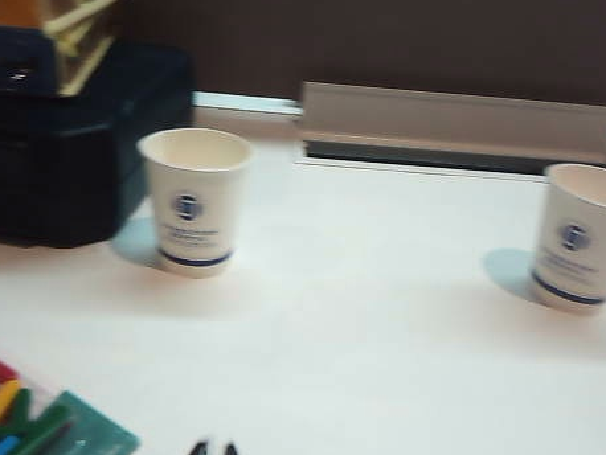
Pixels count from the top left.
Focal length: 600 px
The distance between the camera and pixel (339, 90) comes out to 687 mm.
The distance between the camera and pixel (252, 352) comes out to 351 mm.
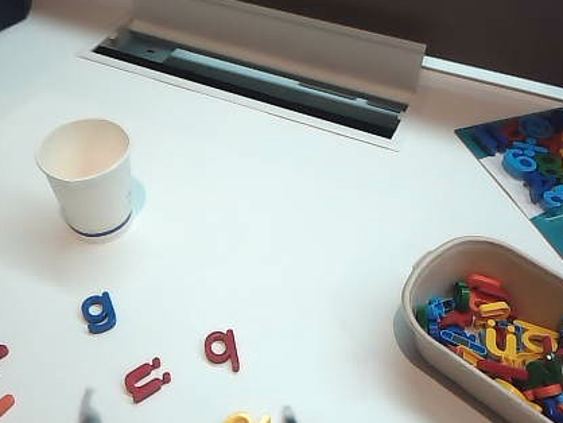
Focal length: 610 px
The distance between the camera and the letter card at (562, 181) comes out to 568 mm.
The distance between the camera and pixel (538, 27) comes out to 618 mm.
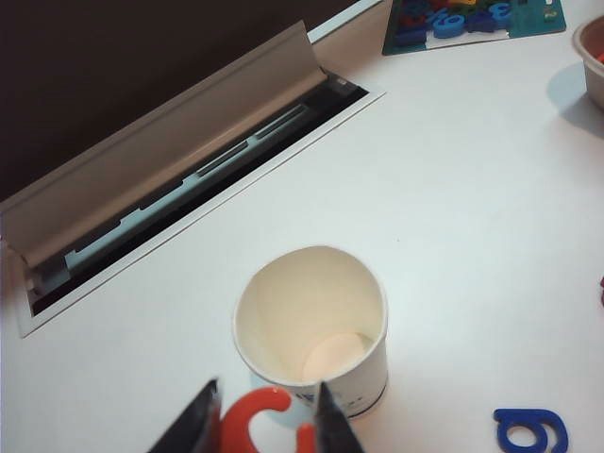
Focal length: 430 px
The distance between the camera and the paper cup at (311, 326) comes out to 254 mm.
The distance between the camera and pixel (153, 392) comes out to 291 mm.
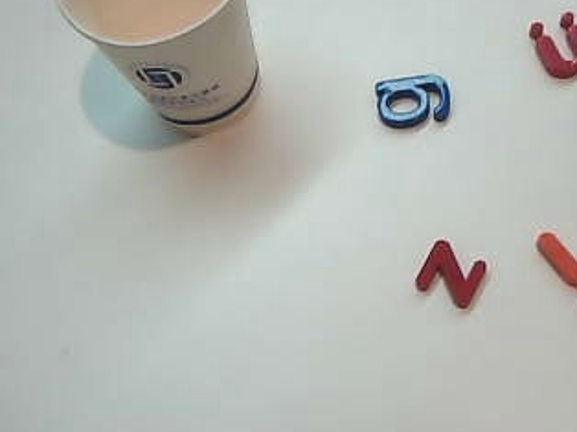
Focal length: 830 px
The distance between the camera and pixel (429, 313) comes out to 331 mm.
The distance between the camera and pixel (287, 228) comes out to 355 mm.
